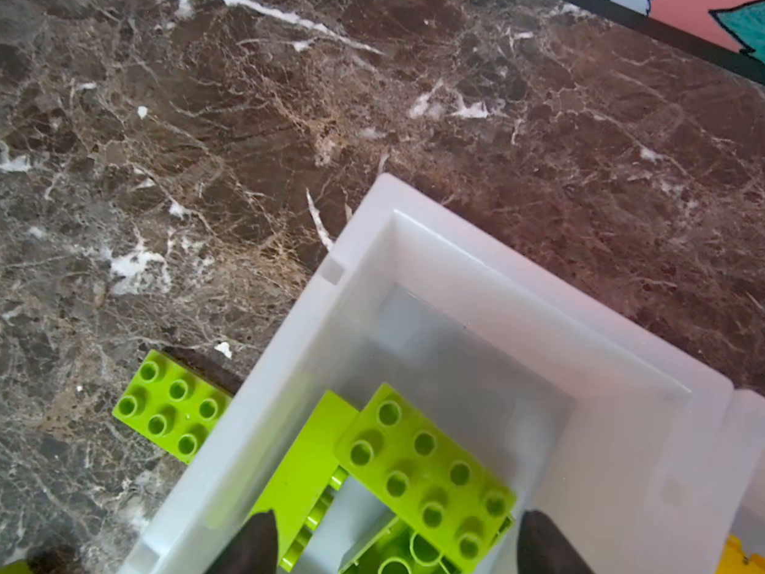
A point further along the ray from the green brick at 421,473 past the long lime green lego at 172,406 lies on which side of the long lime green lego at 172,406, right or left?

Left

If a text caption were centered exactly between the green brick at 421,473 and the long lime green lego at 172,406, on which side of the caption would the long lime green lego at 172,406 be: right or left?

Left

